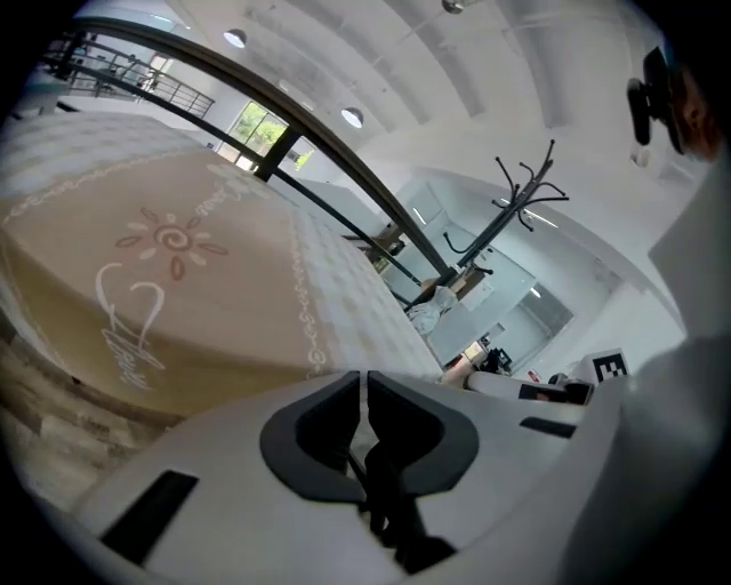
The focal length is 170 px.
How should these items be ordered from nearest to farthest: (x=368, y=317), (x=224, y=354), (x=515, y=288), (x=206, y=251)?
(x=224, y=354), (x=206, y=251), (x=368, y=317), (x=515, y=288)

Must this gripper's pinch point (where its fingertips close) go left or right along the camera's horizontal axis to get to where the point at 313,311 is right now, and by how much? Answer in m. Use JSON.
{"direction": "left", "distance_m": 0.073}

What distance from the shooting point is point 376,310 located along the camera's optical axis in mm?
363

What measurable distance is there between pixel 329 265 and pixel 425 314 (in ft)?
1.440

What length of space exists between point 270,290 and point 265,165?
59.5 centimetres

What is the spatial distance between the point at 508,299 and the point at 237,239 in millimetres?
3671

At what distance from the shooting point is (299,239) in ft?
1.125

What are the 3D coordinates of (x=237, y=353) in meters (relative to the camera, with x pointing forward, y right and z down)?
(0.108, -0.097, 0.048)

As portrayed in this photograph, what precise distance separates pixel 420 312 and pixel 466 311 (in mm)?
2997

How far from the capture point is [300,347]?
0.511 feet

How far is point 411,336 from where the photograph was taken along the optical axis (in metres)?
0.402

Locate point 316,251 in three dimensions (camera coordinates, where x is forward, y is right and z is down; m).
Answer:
(0.364, -0.106, -0.084)

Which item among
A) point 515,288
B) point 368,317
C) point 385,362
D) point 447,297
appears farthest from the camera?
point 515,288

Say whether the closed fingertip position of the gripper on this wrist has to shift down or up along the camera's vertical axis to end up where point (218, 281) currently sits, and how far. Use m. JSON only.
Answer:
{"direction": "up", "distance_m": 0.062}

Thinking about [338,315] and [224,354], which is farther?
[338,315]

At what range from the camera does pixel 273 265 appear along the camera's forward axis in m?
0.215

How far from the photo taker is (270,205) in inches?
14.26

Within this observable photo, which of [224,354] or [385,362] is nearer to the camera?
[224,354]

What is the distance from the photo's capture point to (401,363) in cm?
26.9

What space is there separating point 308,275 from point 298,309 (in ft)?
0.283

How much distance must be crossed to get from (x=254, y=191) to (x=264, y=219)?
156 mm

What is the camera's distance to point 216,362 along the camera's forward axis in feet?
0.318

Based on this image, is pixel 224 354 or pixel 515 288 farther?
pixel 515 288

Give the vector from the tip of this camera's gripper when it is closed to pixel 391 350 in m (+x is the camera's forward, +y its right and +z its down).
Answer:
(0.169, 0.035, 0.047)

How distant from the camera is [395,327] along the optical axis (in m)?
0.371

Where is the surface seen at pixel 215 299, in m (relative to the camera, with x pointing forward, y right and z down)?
(0.120, -0.128, 0.008)

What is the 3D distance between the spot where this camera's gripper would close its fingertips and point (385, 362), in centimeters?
14.1
